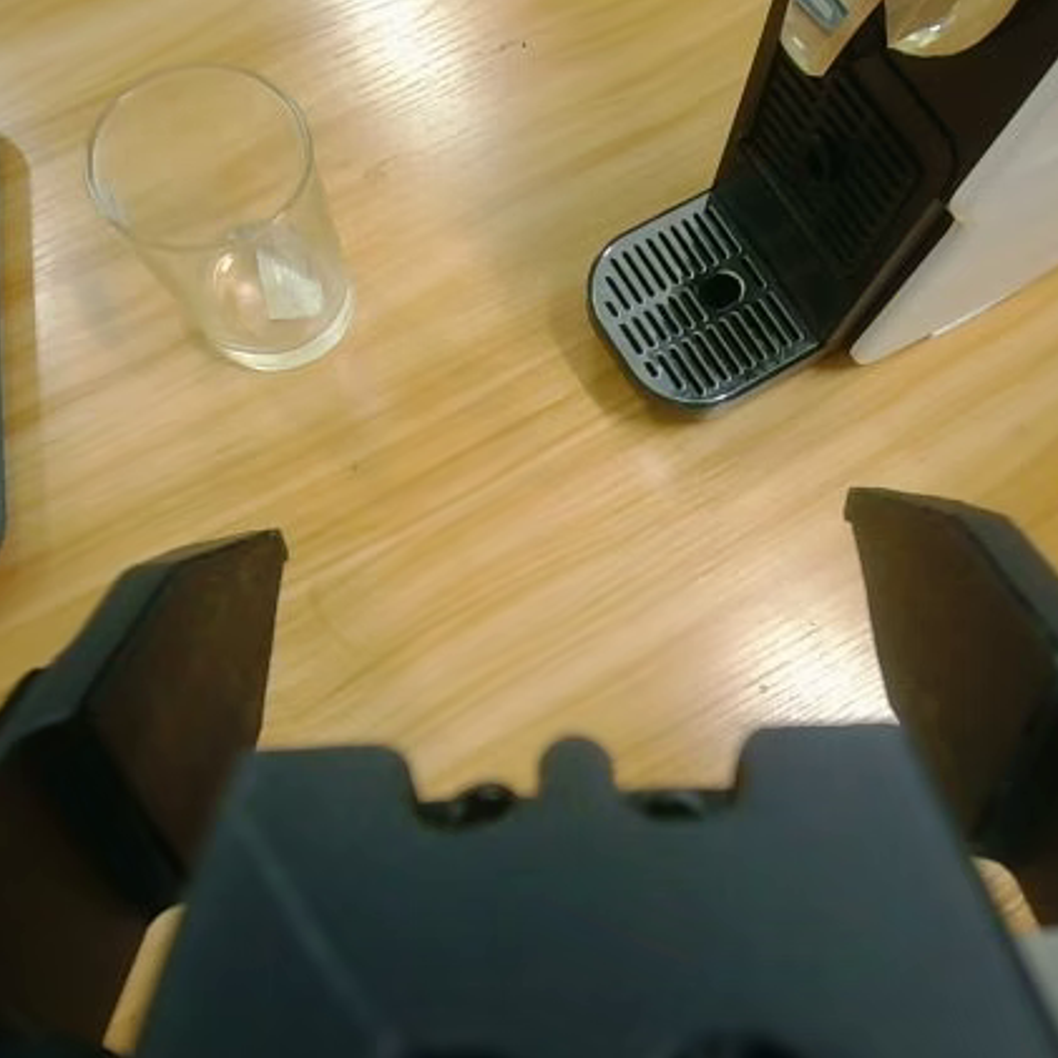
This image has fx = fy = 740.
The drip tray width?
7.2 cm
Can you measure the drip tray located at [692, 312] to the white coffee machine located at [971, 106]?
12.3 cm
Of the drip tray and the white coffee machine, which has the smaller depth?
The white coffee machine
